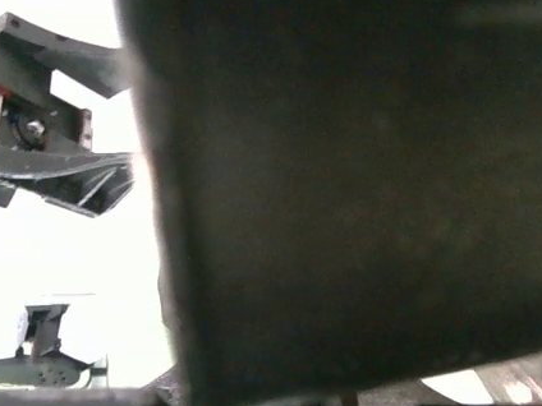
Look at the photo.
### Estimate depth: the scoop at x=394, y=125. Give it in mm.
I'd say 41 mm.

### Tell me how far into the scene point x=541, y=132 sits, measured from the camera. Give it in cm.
Its depth is about 4 cm.

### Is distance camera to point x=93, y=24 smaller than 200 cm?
yes

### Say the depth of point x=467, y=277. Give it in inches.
2 in, roughly.

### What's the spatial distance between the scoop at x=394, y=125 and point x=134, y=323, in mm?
About 623 mm apart.

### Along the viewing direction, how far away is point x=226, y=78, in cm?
It's roughly 4 cm from the lens.

